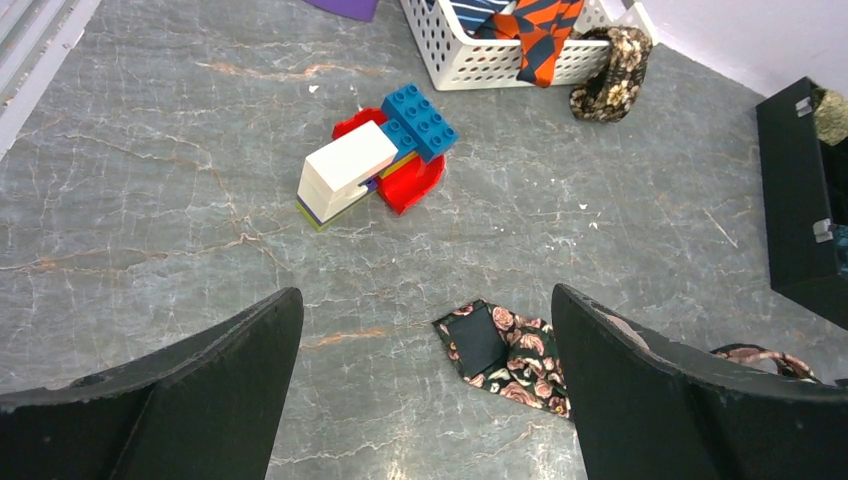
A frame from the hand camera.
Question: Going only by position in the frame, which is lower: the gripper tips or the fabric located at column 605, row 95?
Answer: the gripper tips

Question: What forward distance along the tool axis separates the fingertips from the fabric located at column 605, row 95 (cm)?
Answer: 36.3 centimeters

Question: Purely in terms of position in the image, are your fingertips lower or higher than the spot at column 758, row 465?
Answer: higher

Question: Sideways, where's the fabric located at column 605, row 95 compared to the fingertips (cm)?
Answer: right 20.6 centimeters

